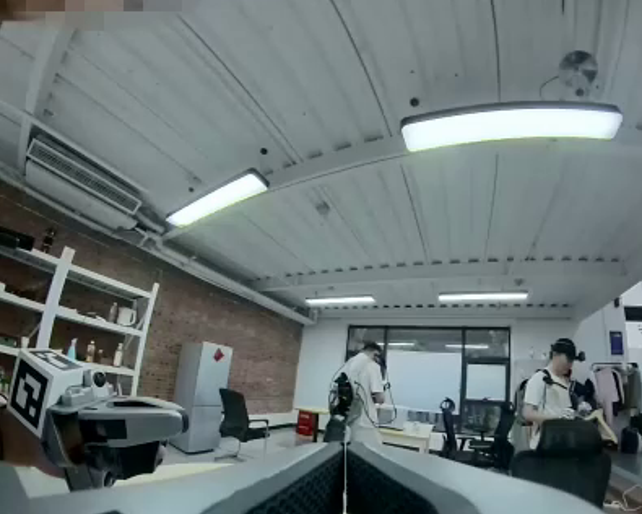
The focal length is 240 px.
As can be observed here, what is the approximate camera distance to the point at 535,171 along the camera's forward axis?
1571 mm

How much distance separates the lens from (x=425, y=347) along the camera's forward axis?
447.0 centimetres

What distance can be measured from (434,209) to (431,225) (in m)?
0.27

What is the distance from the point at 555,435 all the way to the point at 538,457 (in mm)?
126

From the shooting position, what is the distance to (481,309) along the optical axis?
4235 millimetres

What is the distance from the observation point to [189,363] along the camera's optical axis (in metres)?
3.04

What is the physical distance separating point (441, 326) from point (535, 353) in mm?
1929

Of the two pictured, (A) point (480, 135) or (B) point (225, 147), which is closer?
(A) point (480, 135)

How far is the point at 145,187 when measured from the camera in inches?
100.49

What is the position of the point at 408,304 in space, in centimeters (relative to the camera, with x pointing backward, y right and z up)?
(-490.7, 184.4, -96.5)

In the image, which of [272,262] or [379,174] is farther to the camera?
[272,262]

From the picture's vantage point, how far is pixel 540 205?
1832 millimetres

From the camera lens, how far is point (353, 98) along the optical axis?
153.8 cm

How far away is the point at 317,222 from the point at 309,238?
396 millimetres

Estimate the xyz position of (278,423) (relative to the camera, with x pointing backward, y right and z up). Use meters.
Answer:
(-4.485, -0.990, -3.502)

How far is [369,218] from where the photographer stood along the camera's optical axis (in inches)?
104.21

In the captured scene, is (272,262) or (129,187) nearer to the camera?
(129,187)

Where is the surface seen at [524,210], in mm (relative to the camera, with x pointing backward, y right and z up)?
(-1958, 1895, 544)

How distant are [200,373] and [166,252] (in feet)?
5.48

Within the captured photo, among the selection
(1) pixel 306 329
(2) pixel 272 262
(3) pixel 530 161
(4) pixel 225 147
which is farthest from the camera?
(1) pixel 306 329

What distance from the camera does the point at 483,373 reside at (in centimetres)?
373.5

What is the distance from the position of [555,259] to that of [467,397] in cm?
298.8

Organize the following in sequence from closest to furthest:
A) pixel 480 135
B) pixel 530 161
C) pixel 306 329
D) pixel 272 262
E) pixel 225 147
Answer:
1. pixel 480 135
2. pixel 530 161
3. pixel 225 147
4. pixel 272 262
5. pixel 306 329
